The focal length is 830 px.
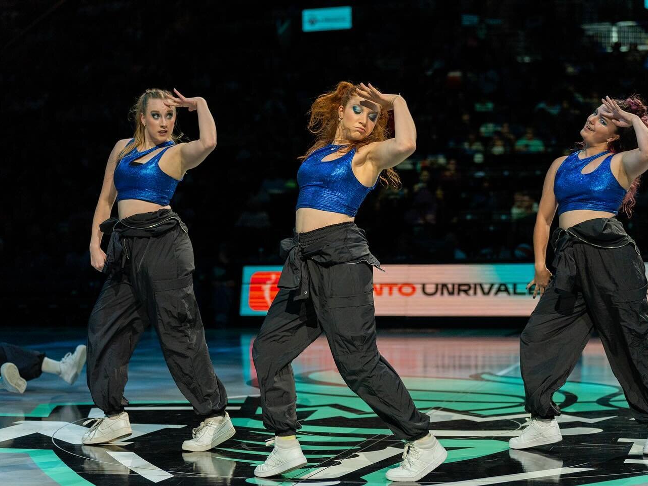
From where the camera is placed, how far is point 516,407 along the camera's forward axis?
17.3 ft

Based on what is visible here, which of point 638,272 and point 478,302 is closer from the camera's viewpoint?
point 638,272

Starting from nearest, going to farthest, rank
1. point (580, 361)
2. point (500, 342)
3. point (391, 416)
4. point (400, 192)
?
point (391, 416) < point (580, 361) < point (500, 342) < point (400, 192)

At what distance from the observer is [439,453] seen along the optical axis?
3.57 meters

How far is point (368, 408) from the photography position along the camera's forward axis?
5.28 m

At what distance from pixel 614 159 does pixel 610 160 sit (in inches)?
1.1

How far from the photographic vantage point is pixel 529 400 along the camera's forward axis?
4.17 metres

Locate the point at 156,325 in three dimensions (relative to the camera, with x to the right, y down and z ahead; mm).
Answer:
(-848, 416, 4203)

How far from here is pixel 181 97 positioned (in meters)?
4.17

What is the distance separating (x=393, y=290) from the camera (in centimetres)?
1107

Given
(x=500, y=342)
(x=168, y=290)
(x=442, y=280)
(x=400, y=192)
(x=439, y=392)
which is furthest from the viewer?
(x=400, y=192)

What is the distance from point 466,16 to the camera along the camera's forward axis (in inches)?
611

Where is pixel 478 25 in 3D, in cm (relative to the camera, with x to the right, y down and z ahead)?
(282, -399, 1519)

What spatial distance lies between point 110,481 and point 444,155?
10.8 m

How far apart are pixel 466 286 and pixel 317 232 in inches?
295

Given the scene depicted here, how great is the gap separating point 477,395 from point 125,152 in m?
2.94

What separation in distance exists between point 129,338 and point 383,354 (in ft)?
13.9

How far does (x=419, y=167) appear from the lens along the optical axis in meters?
13.4

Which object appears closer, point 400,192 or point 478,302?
point 478,302

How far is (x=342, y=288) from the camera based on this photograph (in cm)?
356

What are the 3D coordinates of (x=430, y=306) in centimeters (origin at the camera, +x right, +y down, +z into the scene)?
(141, 84, 1095)

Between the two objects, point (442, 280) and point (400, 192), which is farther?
point (400, 192)

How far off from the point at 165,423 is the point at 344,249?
185cm
